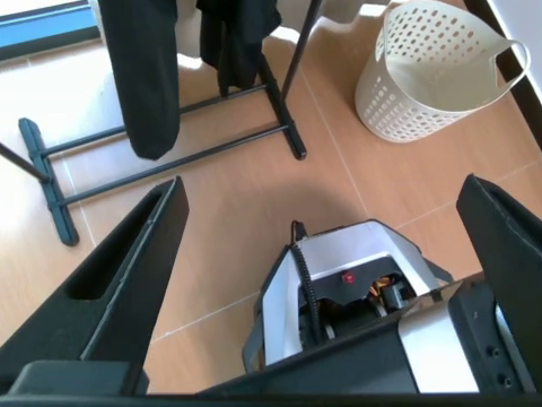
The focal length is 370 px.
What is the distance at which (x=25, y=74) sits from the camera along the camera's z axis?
122.5 cm

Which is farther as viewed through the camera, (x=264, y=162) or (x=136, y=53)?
(x=264, y=162)

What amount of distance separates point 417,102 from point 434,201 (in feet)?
1.476

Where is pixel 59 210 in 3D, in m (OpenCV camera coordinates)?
(-0.620, 0.021, 1.122)

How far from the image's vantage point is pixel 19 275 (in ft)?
3.584

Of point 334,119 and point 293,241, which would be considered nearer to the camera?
point 293,241

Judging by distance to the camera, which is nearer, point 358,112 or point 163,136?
point 163,136

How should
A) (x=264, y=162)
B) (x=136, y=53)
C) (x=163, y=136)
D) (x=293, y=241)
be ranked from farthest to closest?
(x=264, y=162), (x=293, y=241), (x=163, y=136), (x=136, y=53)

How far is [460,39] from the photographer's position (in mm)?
1151

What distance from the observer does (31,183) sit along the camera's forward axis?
1150 mm

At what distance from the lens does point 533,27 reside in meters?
1.323

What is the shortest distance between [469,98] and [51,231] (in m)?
1.426

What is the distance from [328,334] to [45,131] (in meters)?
1.047

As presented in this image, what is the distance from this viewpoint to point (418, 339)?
0.300 m

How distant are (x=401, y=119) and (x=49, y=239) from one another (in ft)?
3.674

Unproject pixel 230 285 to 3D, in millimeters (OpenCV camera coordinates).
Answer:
(-122, 253, 1149)

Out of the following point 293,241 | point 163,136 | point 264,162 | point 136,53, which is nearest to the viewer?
point 136,53

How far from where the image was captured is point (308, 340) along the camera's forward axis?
0.916 meters

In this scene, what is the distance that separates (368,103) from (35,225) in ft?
3.586

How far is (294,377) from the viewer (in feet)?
0.931

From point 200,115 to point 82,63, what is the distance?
416mm

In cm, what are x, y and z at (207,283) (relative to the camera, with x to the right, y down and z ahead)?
(-19.4, 24.4, 114.3)

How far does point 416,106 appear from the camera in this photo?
1.020m
